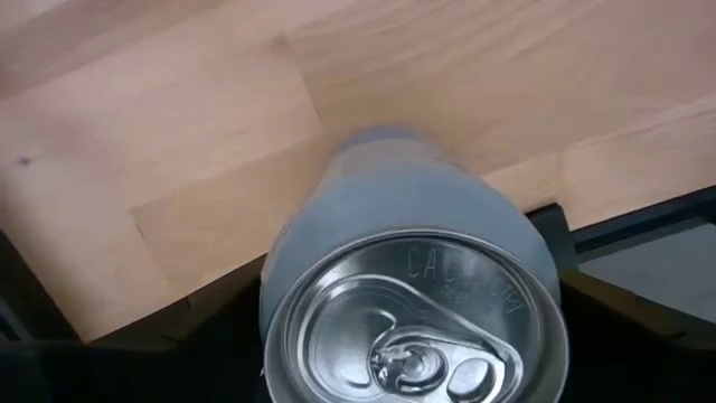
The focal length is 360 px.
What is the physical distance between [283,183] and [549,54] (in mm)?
136

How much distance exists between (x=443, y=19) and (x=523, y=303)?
13.1 centimetres

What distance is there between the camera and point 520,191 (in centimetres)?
17.8

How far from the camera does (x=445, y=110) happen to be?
0.168 m

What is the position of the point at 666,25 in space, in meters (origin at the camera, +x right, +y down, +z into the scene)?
(0.131, -0.077, 0.154)

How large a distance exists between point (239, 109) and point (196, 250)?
80mm

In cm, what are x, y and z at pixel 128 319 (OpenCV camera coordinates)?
(-13.6, 6.7, 21.0)

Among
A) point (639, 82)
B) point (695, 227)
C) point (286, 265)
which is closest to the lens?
point (286, 265)

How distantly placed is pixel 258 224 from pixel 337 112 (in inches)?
2.77

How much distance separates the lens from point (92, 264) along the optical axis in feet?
0.655

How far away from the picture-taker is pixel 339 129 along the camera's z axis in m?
0.172

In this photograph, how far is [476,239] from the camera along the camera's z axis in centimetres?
6.5

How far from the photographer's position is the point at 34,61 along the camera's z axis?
0.549 feet

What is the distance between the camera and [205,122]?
6.82 inches

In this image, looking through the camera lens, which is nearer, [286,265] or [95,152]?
[286,265]

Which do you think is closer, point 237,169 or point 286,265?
point 286,265

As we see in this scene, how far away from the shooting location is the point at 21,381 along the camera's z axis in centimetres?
3.5
